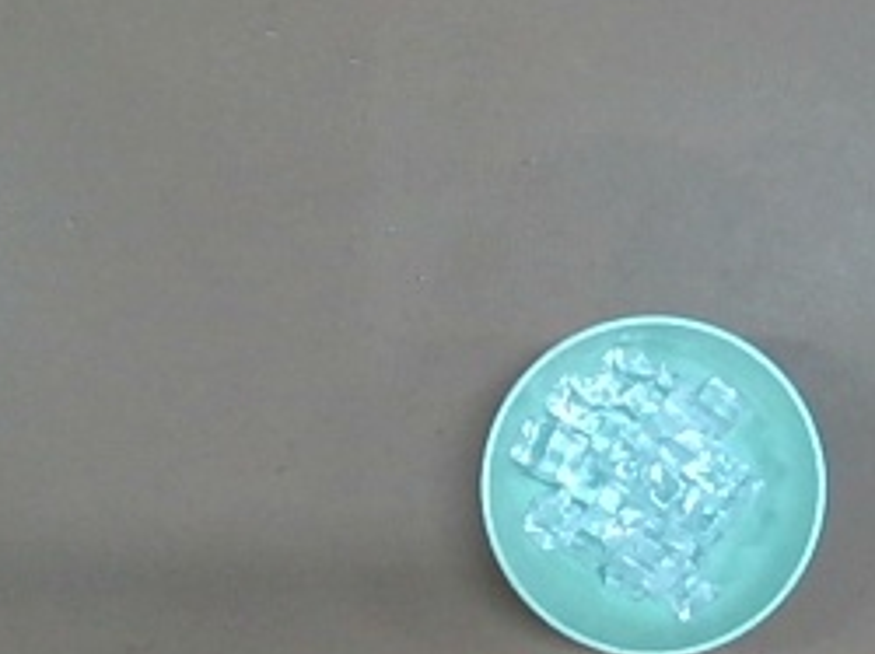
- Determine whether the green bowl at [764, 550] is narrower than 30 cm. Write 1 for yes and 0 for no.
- 1
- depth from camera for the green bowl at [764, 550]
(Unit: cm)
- Somewhere near 55.4 cm.
